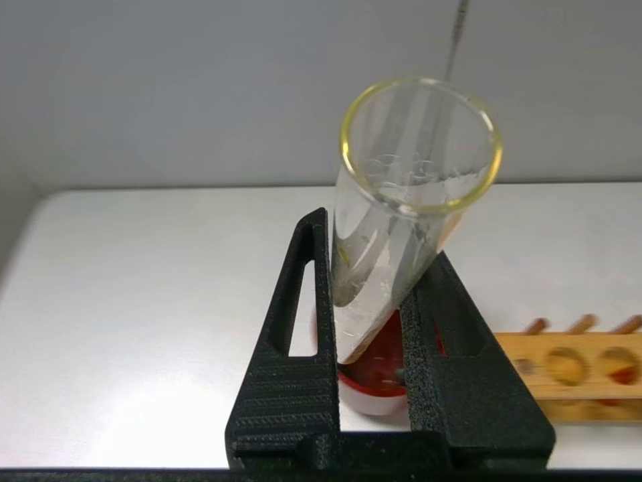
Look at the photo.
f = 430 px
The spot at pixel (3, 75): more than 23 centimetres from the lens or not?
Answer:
Yes
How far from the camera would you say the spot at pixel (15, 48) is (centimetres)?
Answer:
32 centimetres
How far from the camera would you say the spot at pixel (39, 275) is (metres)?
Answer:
0.40 metres
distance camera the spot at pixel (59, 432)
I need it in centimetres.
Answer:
33 centimetres
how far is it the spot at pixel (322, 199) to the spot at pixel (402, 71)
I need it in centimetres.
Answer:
15 centimetres
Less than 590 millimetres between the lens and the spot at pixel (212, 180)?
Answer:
Yes
